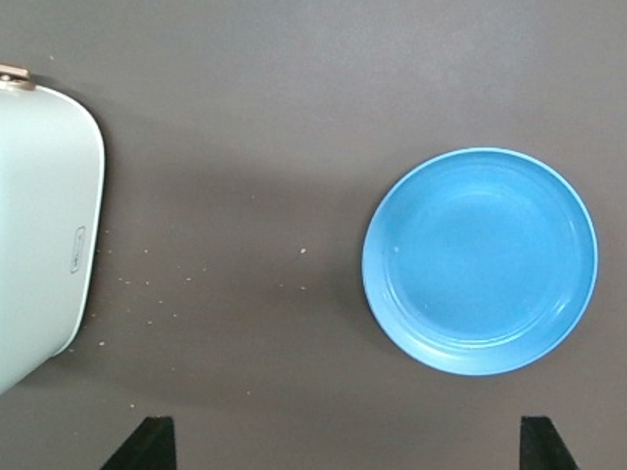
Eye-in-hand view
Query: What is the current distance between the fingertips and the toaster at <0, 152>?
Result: It's 29.9 cm.
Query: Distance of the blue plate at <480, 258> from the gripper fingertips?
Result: Distance is 35.9 cm.
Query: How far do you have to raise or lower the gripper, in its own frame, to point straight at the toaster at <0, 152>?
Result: The gripper should go 7.9 cm up.
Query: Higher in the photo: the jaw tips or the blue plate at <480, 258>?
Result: In the photo, the blue plate at <480, 258> appears higher than the jaw tips.
